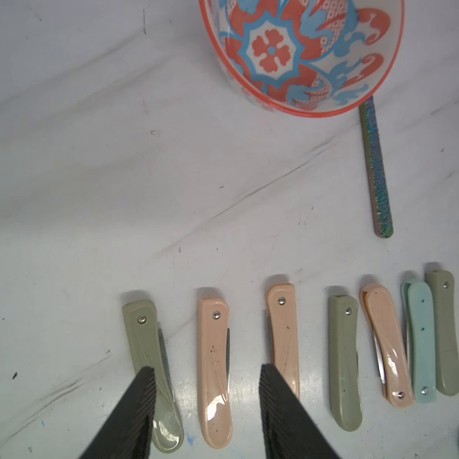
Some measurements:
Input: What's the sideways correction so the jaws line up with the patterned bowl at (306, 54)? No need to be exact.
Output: 8 centimetres to the right, more or less.
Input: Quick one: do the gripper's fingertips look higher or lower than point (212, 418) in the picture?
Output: In the picture, the gripper's fingertips appear higher than point (212, 418).
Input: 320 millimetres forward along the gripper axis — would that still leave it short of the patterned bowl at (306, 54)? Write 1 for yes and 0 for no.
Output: 0
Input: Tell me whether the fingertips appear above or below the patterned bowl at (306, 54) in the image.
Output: In the image, the fingertips are below the patterned bowl at (306, 54).
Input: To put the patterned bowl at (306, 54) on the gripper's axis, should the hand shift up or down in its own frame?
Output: It's up.
